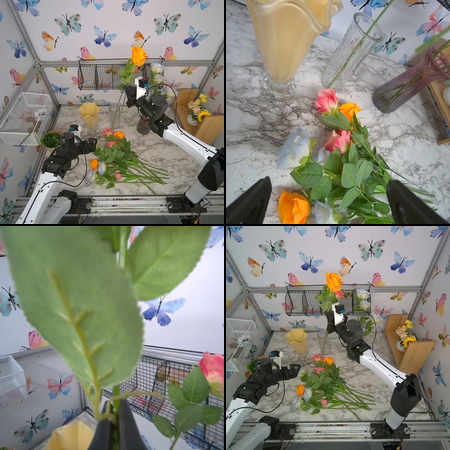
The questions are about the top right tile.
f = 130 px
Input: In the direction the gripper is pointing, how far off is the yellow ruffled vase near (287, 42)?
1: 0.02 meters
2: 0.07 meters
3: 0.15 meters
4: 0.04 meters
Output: 3
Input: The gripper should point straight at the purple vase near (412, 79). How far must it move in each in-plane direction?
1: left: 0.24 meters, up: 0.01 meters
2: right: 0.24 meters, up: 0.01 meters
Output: 2
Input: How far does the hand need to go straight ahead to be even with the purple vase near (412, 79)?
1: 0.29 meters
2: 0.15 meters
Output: 1
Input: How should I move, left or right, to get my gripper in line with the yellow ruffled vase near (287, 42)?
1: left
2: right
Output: 1
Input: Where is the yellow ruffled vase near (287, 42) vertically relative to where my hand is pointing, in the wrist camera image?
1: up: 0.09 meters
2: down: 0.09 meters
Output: 1
